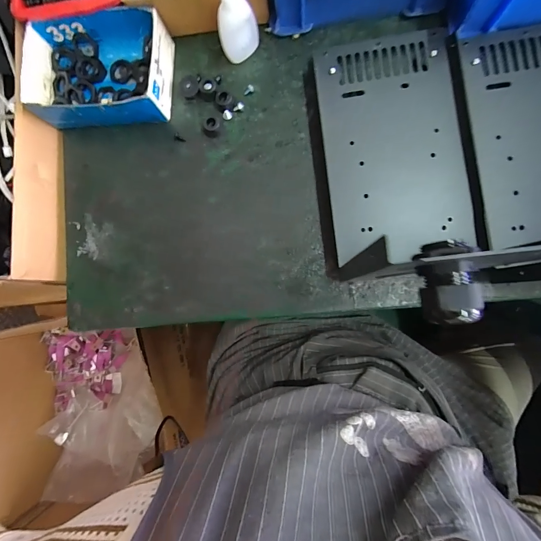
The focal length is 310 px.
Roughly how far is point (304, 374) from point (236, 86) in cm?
36.6

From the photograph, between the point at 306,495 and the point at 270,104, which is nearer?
the point at 306,495

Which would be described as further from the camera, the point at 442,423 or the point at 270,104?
the point at 270,104

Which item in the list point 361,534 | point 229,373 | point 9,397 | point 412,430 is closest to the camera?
point 361,534

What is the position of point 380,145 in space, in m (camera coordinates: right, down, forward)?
(0.122, -0.139, 0.348)

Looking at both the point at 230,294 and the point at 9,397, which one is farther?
the point at 9,397

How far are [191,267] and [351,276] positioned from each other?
186 mm

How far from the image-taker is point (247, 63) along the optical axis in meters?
0.382

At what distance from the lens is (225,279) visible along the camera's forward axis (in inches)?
14.42

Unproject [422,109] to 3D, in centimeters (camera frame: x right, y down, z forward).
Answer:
(16.7, -17.7, 34.3)

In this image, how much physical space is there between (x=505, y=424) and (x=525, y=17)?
0.521 m

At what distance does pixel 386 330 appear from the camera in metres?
0.508

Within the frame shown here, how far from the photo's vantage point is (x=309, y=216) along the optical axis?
14.19 inches

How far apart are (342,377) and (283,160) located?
26.7 centimetres

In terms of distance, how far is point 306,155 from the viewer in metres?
0.366

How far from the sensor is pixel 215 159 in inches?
14.88

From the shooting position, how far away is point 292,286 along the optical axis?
0.358m

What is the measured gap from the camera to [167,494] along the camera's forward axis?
197 mm

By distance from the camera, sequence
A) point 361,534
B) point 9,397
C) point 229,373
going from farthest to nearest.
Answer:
point 9,397 → point 229,373 → point 361,534

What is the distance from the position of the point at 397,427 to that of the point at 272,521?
0.494ft

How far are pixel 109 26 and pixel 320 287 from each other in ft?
1.311

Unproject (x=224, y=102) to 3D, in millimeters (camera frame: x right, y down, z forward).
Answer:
(-55, -201, 373)

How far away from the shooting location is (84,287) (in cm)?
38.6
